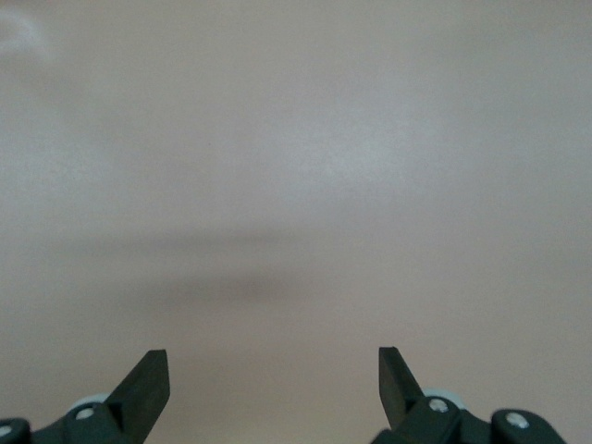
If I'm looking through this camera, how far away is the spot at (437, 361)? 66 cm
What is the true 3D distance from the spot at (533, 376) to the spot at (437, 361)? 18 cm
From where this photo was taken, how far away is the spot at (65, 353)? 66 cm
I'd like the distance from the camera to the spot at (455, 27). 60 cm
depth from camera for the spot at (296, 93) 61 cm
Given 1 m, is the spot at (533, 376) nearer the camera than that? yes
